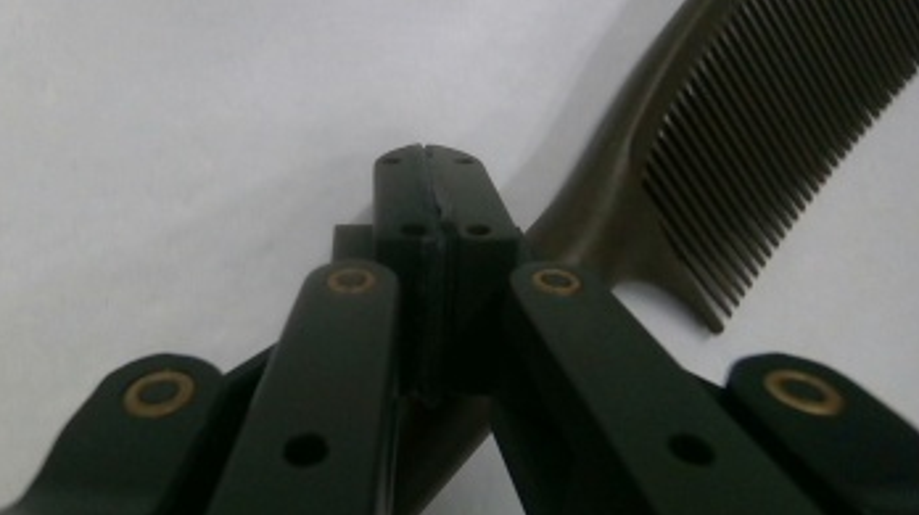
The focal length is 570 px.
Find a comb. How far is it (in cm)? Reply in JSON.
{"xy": [801, 35], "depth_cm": 11.2}
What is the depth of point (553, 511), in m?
0.07
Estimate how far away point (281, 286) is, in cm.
10.4
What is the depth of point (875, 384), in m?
0.12
